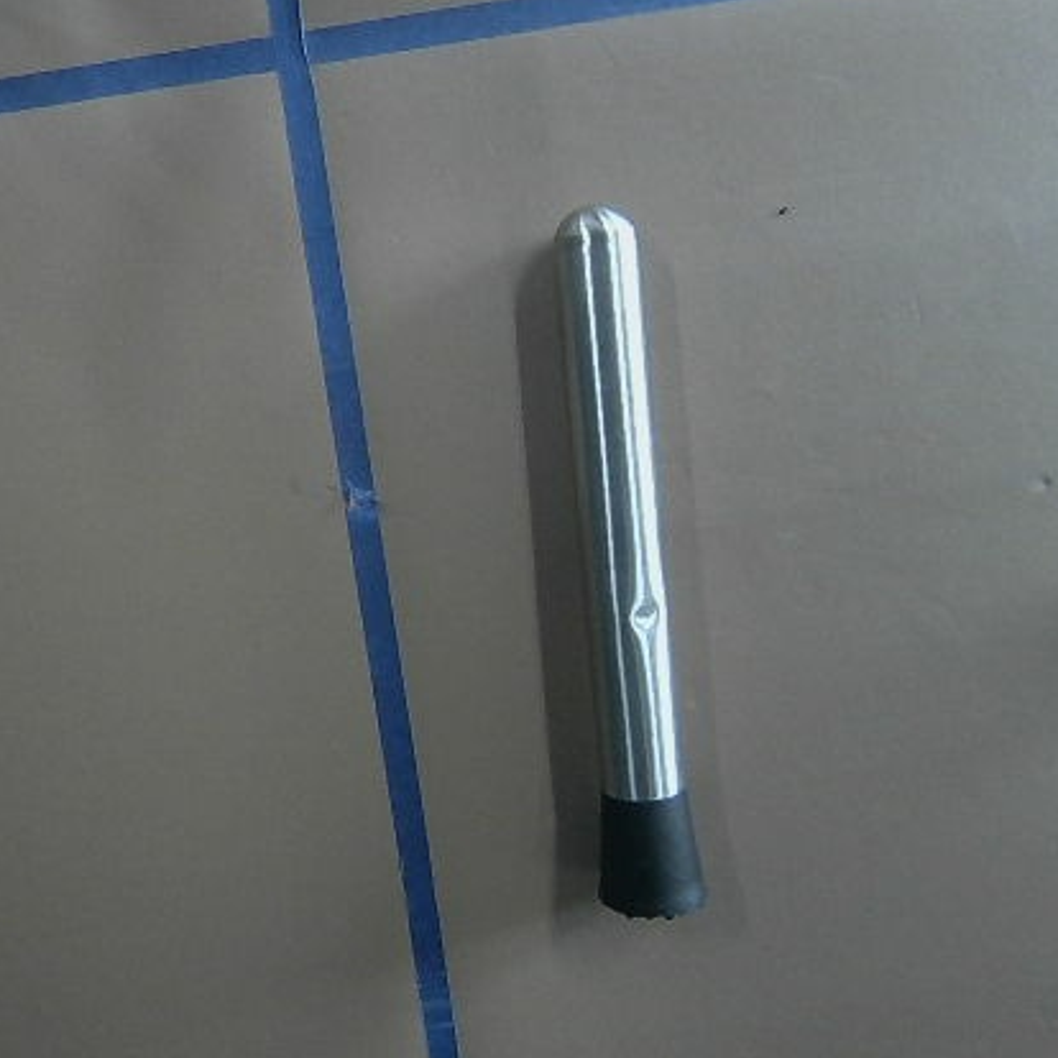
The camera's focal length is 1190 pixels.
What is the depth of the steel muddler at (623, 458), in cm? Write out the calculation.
True size: about 20.6 cm
Endpoints: (608, 209), (653, 918)
Size in the image = sqrt((653 - 608)^2 + (918 - 209)^2) = 710 px
Depth = focal length * true size / size in the image = 1190 * 20.6 / 710 = 34.5 cm
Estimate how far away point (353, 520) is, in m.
0.361
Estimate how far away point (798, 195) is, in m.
0.349
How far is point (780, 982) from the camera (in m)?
0.376
